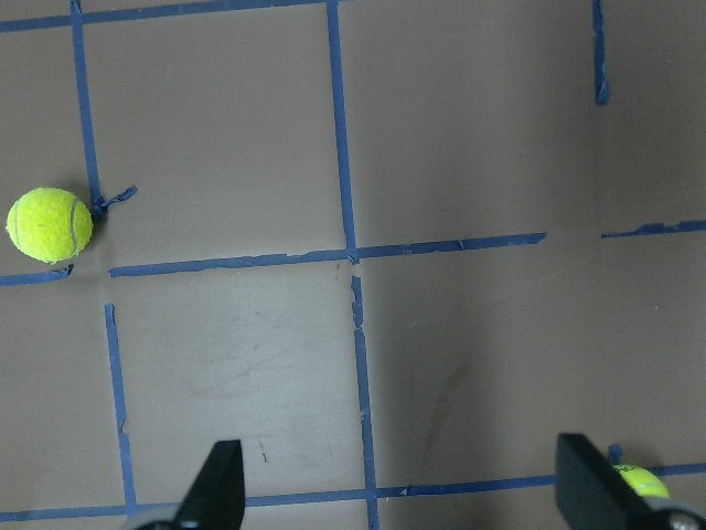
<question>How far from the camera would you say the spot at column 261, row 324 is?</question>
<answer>19.5 inches</answer>
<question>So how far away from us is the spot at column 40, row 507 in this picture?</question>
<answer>20.2 inches</answer>
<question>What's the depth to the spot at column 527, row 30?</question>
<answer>18.5 inches</answer>
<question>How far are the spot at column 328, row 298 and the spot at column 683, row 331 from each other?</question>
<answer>13.6 inches</answer>
